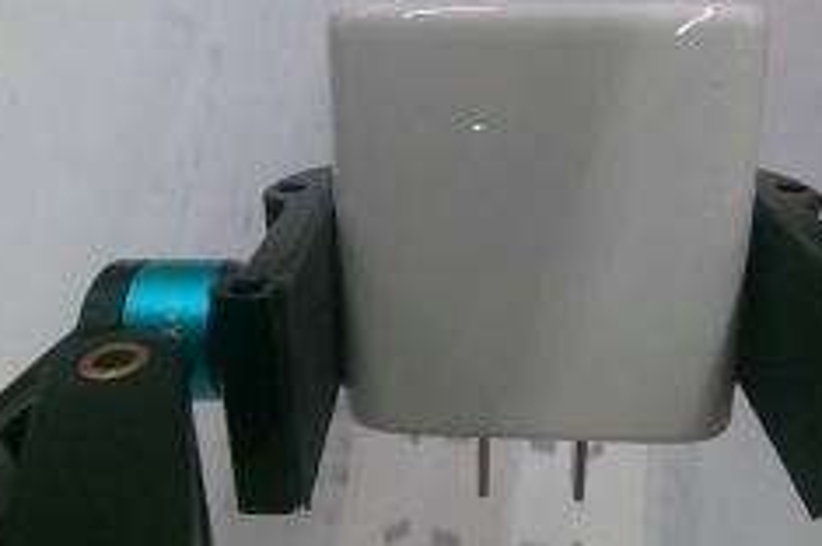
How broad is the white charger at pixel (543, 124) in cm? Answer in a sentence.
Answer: The real-world width of the white charger at pixel (543, 124) is close to 5 cm.
